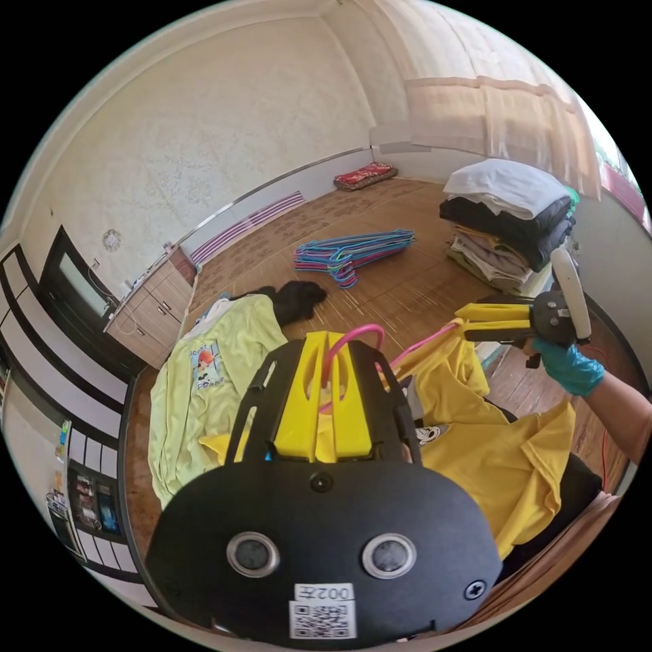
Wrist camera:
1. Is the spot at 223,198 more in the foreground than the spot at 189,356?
no
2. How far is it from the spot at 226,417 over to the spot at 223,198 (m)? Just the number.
2.082
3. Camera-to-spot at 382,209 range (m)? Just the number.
1.087
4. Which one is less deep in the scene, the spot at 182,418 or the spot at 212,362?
spot at 182,418
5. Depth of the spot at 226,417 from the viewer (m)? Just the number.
0.439
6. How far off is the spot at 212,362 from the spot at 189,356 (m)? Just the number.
0.131
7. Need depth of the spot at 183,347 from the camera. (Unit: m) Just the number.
0.688
